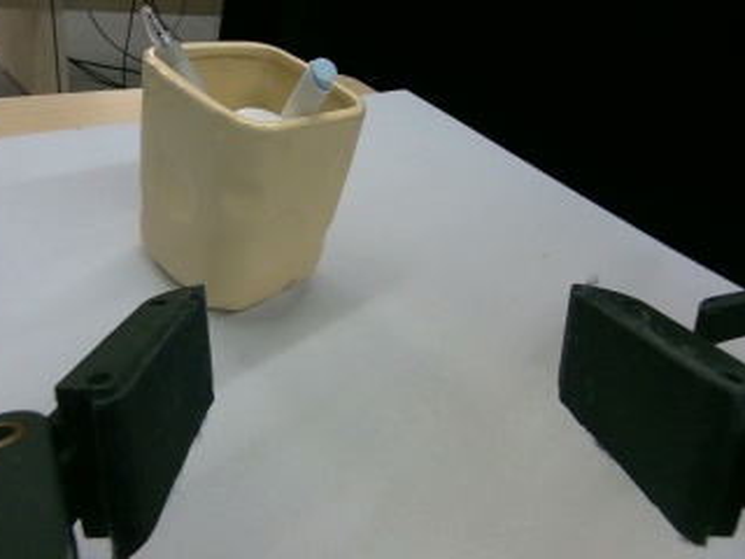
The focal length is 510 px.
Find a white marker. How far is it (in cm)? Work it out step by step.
Location: (315, 87)
Opposite edges: (296, 116), (328, 62)
Size in the image = sqrt((328 - 296)^2 + (116 - 62)^2) = 63 px
True size ≈ 2.7 cm
Depth = focal length * true size / size in the image = 510 * 2.7 / 63 = 21.9 cm
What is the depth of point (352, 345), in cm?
27.9
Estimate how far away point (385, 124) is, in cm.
52.6
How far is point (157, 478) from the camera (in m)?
0.073
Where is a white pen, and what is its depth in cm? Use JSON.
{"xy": [171, 52], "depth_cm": 21.7}
